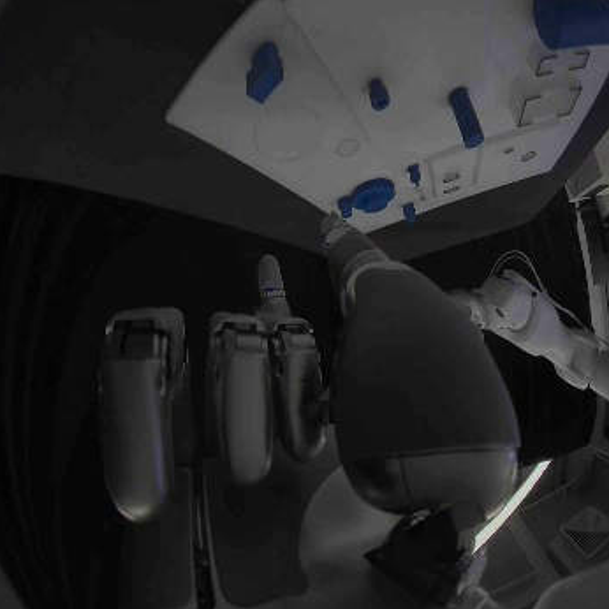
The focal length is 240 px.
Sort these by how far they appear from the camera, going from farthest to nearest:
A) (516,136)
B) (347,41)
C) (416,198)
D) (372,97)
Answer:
(416,198)
(516,136)
(372,97)
(347,41)

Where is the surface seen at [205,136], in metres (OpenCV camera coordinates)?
(-0.087, -0.113, 0.172)

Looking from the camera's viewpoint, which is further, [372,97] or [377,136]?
[377,136]

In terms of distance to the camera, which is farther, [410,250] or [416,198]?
[410,250]

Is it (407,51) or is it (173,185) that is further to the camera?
(173,185)

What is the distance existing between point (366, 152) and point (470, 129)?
0.112 metres

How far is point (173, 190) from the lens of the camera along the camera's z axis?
0.233 meters

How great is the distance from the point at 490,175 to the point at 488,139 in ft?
0.282

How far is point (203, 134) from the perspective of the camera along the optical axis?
169mm

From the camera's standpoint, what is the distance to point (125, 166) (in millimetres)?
178

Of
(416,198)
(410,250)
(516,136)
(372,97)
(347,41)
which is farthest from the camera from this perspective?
(410,250)

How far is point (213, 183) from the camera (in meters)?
0.243

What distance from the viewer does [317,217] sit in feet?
1.182

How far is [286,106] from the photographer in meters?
0.159

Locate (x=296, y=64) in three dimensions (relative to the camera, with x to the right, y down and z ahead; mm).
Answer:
(-8, -128, 126)

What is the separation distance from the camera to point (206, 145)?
18.9 cm

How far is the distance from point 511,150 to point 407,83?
0.198 meters

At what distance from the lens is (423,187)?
0.983 ft

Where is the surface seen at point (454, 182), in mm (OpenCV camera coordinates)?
(212, -139, 275)

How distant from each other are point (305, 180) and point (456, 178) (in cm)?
21.1

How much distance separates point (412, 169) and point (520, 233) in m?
1.297

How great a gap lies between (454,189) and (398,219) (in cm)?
12.4

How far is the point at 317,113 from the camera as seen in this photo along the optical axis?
16.9cm
